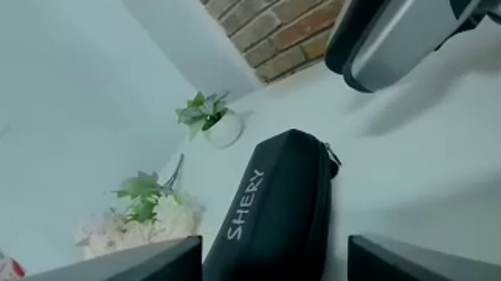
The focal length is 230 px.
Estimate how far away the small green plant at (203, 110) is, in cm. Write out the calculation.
Actual span ≈ 7.0 cm
Opposite edges: (187, 124), (224, 93)
Span in the image = √((224 − 187)² + (124 − 93)²) = 48 px
Distance = focal length × actual span ÷ span in the image = 230 × 7.0 ÷ 48 = 33.5 cm
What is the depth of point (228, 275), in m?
0.10
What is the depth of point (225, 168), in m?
0.31
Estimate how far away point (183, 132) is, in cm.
63.3
